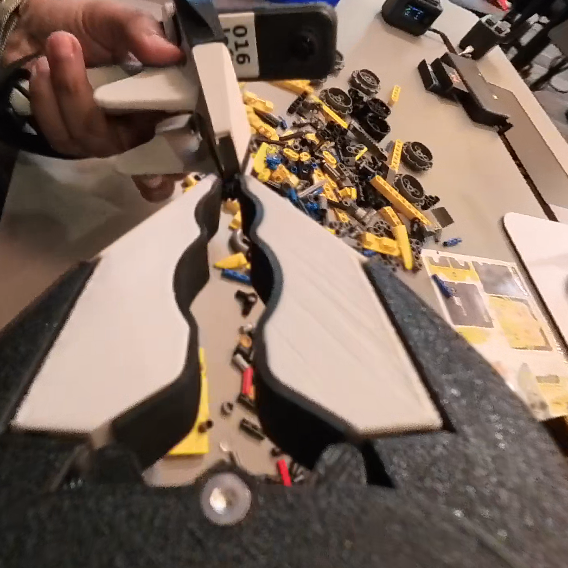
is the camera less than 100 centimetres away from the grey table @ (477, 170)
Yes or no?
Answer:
yes
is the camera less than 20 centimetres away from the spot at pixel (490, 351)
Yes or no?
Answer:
no
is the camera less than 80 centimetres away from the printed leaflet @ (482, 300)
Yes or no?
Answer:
yes
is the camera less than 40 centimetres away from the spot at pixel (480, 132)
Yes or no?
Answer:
no
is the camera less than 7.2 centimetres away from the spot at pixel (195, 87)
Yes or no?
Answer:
no
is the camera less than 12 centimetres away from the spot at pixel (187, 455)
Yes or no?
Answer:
no
